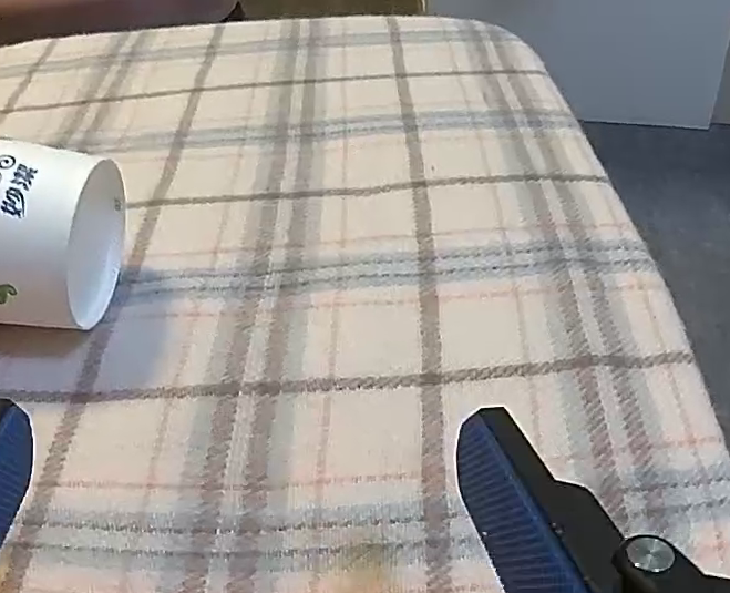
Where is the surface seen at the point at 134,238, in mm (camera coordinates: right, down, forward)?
(-82, -20, 234)

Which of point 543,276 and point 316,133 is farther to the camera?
point 316,133

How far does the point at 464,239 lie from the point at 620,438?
0.09 meters

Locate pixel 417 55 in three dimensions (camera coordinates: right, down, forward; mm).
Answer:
(30, -124, 341)

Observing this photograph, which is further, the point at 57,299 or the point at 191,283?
the point at 191,283

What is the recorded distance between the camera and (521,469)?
0.10 meters

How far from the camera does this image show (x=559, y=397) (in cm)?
18.5

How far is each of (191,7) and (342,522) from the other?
652 mm

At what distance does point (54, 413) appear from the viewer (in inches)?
7.04

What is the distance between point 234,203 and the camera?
0.25 metres

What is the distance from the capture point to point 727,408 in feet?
2.61

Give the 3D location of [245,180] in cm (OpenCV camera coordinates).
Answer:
(-4.6, -4.5, 25.9)

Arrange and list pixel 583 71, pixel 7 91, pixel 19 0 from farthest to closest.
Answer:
1. pixel 583 71
2. pixel 19 0
3. pixel 7 91

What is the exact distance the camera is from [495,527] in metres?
0.10

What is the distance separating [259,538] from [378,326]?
75 mm

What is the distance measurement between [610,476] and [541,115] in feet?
0.60

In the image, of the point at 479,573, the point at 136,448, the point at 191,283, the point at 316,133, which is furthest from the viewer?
the point at 316,133

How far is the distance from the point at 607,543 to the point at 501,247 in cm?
15.6

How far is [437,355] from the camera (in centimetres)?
19.7

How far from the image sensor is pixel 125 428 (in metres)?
0.18

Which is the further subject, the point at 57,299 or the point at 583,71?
the point at 583,71

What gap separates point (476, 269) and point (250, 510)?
0.353ft

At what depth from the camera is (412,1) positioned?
176.4 cm
